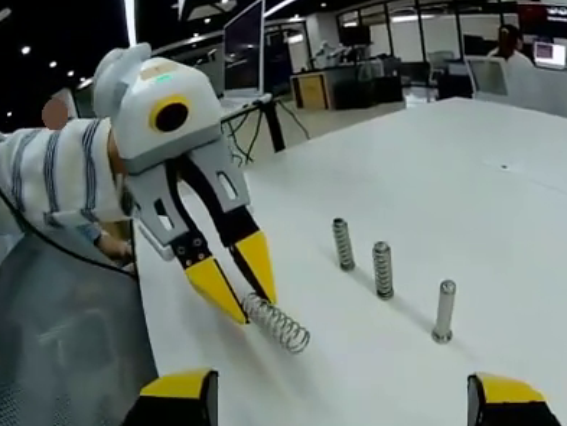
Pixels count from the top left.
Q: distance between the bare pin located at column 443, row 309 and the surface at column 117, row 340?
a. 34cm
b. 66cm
a
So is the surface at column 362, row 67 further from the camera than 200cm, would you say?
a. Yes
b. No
a
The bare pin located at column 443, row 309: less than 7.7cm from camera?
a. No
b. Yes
a
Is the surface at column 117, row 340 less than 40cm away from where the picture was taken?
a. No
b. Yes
b
